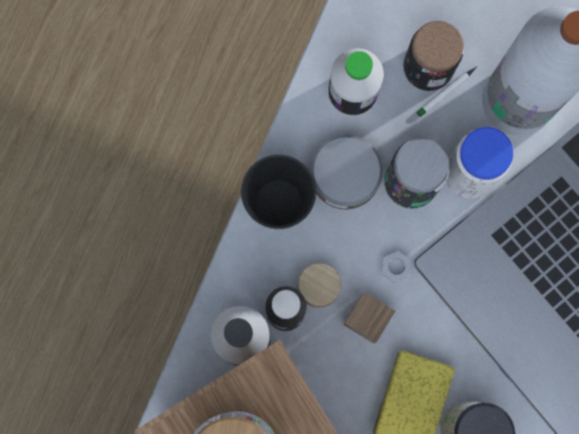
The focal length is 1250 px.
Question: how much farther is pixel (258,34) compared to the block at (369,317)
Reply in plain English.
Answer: Looks like 0.82 metres.

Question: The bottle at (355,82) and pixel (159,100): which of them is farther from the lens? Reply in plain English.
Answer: Pixel (159,100) is the farther one.

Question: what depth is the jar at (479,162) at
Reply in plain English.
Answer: About 1.36 metres from the camera.

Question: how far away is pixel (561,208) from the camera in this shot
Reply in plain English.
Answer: Roughly 1.48 metres.

